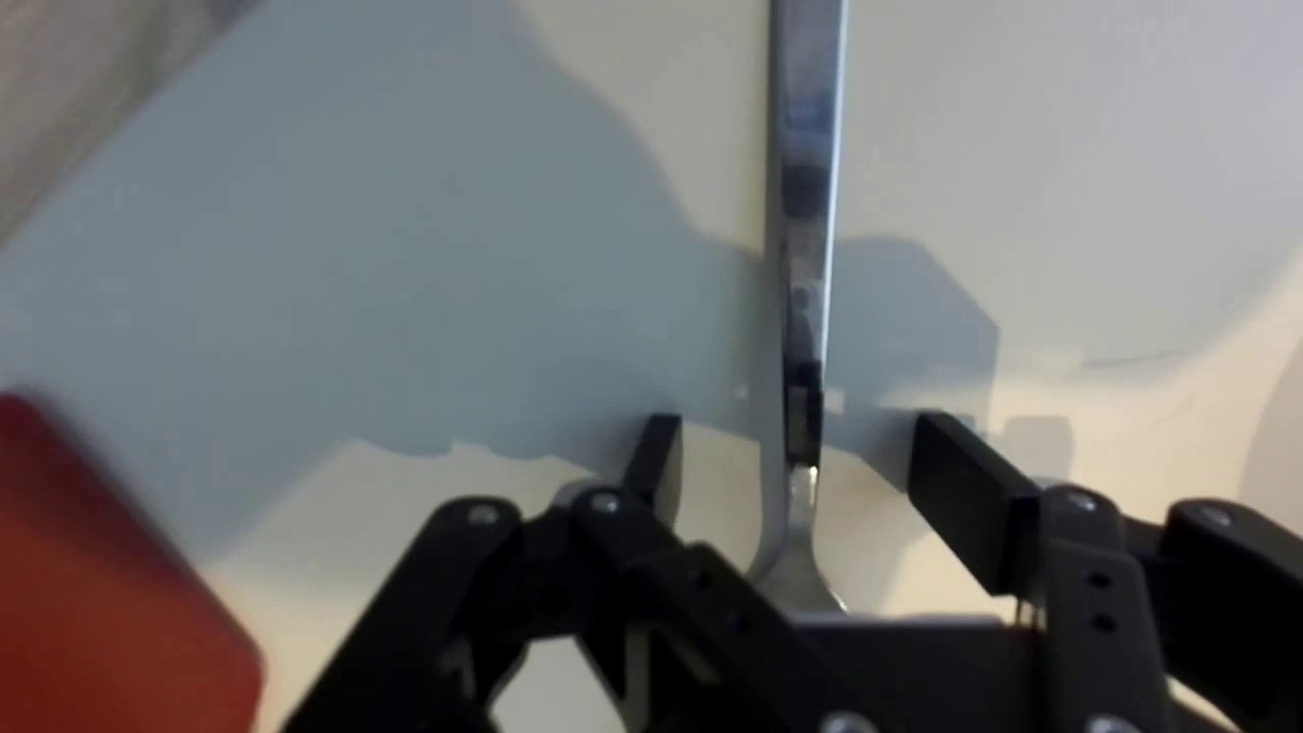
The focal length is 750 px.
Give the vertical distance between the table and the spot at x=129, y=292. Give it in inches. 0.0
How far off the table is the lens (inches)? 6.0
